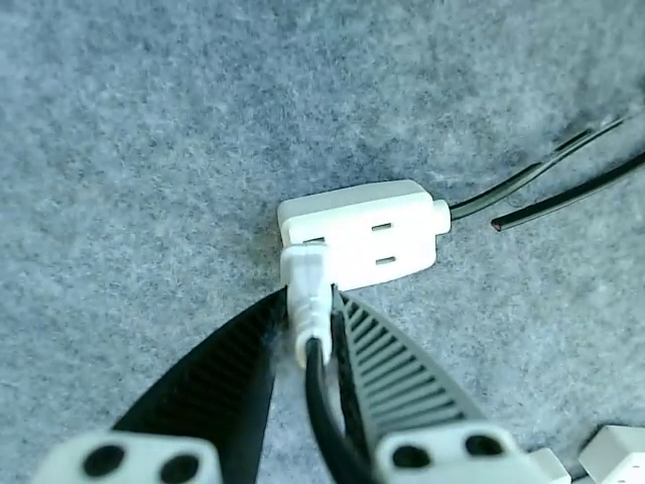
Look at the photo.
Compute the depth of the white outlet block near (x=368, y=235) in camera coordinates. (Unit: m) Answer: The camera is 0.149 m from the white outlet block near (x=368, y=235).
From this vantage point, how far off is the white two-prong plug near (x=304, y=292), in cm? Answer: 11.9 cm.
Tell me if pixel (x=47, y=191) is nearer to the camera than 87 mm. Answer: No.
